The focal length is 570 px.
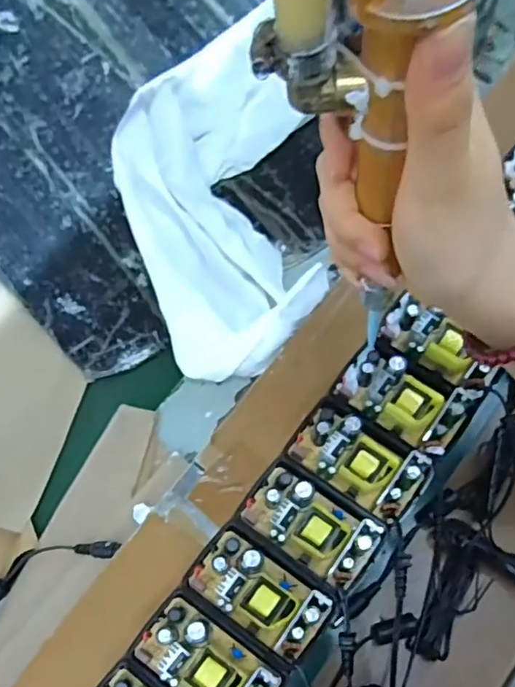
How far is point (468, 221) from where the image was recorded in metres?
0.223

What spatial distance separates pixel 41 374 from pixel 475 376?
304mm

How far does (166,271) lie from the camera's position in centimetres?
43.4

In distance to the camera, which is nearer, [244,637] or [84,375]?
[244,637]

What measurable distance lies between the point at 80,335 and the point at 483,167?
315 mm

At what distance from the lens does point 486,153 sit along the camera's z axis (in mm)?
220

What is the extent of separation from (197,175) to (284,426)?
0.226 metres

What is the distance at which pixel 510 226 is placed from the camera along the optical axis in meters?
0.241

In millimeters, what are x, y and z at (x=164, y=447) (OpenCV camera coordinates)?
(-66, 77, 402)

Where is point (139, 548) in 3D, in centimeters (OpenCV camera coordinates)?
(-7.1, 12.3, 32.0)

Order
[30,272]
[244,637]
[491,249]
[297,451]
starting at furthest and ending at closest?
[30,272] → [297,451] → [244,637] → [491,249]

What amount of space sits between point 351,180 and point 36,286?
0.297 meters

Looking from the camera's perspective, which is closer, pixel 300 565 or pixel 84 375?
pixel 300 565

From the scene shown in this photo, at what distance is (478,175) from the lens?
22.1 centimetres

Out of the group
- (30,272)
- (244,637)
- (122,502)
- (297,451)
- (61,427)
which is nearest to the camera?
(244,637)

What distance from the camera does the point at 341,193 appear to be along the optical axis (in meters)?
0.257

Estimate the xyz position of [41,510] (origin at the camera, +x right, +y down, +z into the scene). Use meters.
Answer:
(-0.151, 0.118, 0.382)

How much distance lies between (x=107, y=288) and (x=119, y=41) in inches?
9.28

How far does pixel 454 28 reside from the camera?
0.176 meters

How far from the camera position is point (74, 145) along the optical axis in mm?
526

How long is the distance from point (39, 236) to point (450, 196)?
0.361 m

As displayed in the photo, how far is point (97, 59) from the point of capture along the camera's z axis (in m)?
0.567
